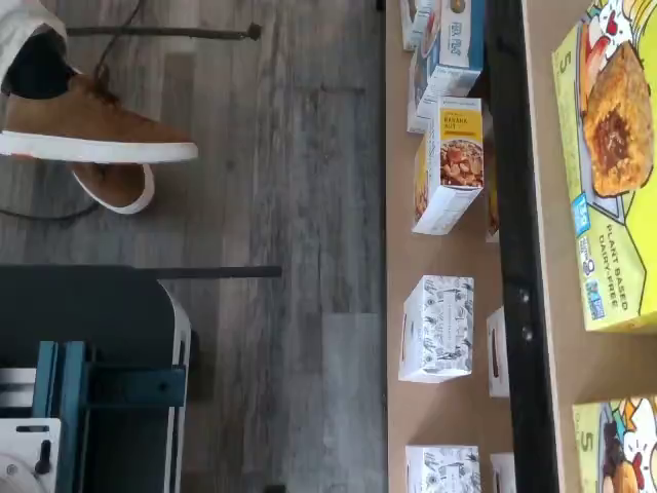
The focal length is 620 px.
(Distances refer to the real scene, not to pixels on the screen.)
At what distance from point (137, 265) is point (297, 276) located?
0.27 meters

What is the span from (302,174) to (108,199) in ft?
1.07

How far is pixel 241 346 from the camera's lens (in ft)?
3.31

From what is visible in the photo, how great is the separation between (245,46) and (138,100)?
0.733ft

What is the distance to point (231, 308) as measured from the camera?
40.39 inches

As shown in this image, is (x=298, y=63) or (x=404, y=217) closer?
(x=404, y=217)

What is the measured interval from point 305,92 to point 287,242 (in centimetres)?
29.5

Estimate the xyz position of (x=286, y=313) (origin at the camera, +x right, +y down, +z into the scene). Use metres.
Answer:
(-0.084, 0.093, 1.026)

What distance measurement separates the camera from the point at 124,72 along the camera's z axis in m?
1.14

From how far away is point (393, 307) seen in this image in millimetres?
950

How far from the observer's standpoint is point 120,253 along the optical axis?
104.6cm

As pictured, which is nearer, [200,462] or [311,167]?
[200,462]

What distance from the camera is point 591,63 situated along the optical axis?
456mm

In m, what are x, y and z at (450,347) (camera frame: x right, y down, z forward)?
(0.142, 0.113, 0.779)

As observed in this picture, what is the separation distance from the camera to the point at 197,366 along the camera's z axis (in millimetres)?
1004

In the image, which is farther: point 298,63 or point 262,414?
point 298,63

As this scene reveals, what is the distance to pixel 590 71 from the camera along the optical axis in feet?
1.50

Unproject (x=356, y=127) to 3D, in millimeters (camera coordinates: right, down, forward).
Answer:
(36, -238, 1132)

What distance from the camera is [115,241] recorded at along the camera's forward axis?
41.37 inches

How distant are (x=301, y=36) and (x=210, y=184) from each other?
13.63 inches

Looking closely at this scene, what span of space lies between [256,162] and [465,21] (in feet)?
1.39
